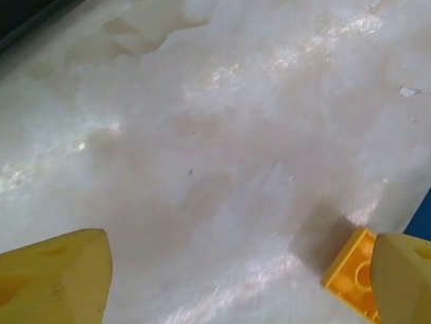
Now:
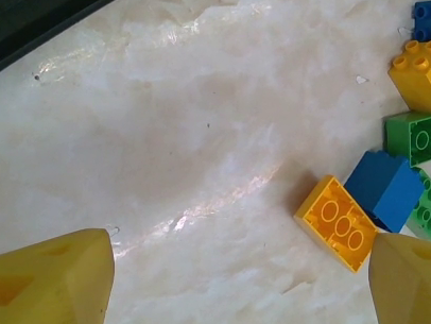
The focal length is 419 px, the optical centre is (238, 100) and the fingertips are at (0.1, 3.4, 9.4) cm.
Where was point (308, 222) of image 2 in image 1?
[335, 292]
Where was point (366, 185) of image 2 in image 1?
out of view
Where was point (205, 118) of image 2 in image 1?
[185, 164]
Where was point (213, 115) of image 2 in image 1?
[196, 159]
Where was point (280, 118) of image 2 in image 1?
[290, 154]
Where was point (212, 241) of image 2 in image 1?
[215, 315]
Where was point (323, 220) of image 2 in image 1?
[358, 287]
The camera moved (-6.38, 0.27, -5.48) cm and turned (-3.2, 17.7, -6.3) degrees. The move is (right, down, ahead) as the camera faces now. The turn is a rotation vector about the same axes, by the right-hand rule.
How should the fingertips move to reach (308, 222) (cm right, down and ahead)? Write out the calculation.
Match in image 1: (335, 292)
Lens distortion: small
With the camera's turn undone = (335, 292) rotated by (3.2, -17.7, 6.3) degrees = (184, 264)
Shift in x = 184 - 308 = -124 px
Pixels from centre = 184 - 238 = -54 px
Depth = (focal length · move right - pixels from centre · move ahead) / shift = (419 · (-6.38) - (-54) · (-5.48)) / (-124) = (-2673.22 - 295.92) / (-124) = -2969.14 / (-124) = 23.9 cm
Right of the camera = (x - centre x) · depth / focal length = (308 - 238) · 23.9 / 419 = 4.0 cm
Down from the camera = (y - centre y) · depth / focal length = (222 - 100) · 23.9 / 419 = 7.0 cm
From the fingertips = (right, down, depth) - fingertips = (4.0, 7.0, 23.9) - (0.1, 3.4, 9.4) = (3.9, 3.6, 14.5) cm
If I closed now, would that point be between the fingertips? no
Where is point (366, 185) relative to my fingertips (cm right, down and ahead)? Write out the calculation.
Match in image 1: out of view, so can't triangulate
Estimated depth ≈ 26.9 cm
Right of the camera = (x - centre x) · depth / focal length = (366 - 238) · 26.9 / 419 = 8.2 cm
Down from the camera = (y - centre y) · depth / focal length = (185 - 100) · 26.9 / 419 = 5.5 cm
From the fingertips = (right, down, depth) - fingertips = (8.2, 5.5, 26.9) - (0.1, 3.4, 9.4) = (8.1, 2.1, 17.5) cm
If I closed now, would that point be between the fingertips? no
